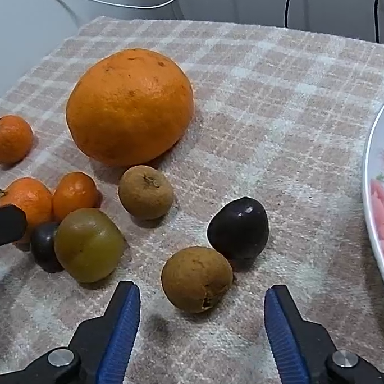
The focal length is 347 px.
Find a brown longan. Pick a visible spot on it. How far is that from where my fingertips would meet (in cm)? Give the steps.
Where the fingertips would meet: pixel (201, 300), depth ≈ 12.9 cm
Brown longan: pixel (196, 279), depth ≈ 12.5 cm
Ahead = object depth - fingertip depth = 12.5 - 12.9 = -0.4 cm
Right of the fingertips ≈ -0.2 cm
Down from the fingertips ≈ -0.9 cm
Total distance = √(ahead² + right² + down²) = √((-0.4)² + (-0.2)² + (-0.9)²) = 1.0 cm
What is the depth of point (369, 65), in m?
0.20
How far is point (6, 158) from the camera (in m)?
0.23
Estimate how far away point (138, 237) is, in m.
0.17
